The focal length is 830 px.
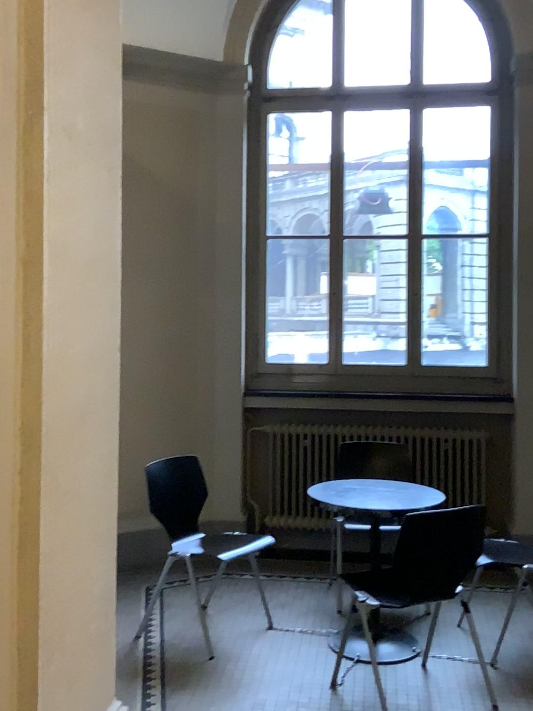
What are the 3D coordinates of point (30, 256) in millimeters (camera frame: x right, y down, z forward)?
(-599, -252, 2099)

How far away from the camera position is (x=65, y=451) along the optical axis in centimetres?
233

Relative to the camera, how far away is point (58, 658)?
233 cm

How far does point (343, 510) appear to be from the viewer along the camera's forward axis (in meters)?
3.86

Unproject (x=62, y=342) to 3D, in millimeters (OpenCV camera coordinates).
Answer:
(-561, -37, 2281)

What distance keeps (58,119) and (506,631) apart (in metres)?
3.26

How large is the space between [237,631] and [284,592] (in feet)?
1.96

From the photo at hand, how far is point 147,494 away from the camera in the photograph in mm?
4399

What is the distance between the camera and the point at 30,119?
2085mm

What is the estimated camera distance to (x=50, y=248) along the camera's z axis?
217 centimetres

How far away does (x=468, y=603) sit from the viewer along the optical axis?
449 cm

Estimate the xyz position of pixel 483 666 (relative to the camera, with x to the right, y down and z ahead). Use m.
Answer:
(0.96, 1.37, 3.76)

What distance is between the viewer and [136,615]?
415 cm

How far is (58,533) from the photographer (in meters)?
2.30
